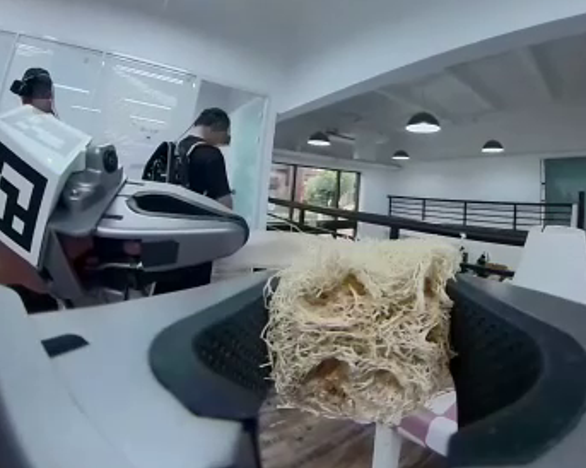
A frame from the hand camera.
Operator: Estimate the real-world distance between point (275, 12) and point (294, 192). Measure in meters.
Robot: 5.090 m
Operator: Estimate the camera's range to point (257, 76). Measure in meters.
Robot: 3.054 m
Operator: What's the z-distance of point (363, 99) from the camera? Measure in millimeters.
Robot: 5267 mm
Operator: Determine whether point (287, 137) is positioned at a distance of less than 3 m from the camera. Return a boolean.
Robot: false
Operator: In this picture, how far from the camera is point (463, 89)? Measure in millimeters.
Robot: 3961 mm
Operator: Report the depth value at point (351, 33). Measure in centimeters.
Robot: 201.4 cm
